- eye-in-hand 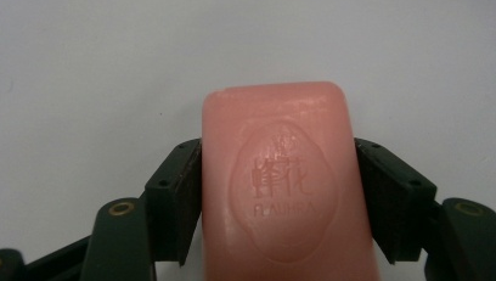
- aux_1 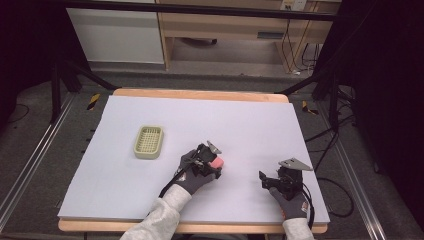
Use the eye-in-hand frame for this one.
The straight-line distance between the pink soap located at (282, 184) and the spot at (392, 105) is 7.5 centimetres.
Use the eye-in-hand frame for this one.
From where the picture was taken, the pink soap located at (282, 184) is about 7.7 centimetres away.
